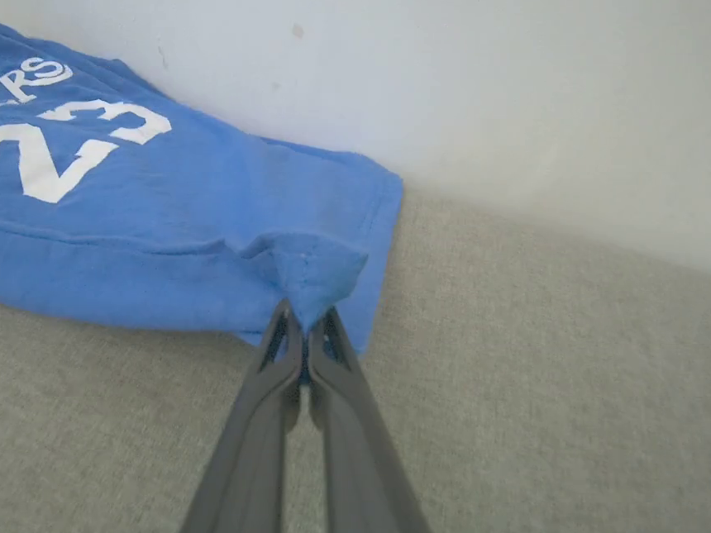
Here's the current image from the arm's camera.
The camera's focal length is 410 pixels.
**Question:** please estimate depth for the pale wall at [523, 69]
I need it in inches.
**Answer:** 11.0

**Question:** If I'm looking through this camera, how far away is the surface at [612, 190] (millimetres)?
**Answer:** 337

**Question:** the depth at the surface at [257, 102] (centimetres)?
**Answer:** 34.5

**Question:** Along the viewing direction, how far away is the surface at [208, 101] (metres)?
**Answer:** 0.354

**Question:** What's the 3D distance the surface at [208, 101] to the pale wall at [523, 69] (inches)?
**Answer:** 10.1

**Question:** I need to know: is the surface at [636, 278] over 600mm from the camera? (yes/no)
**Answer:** No

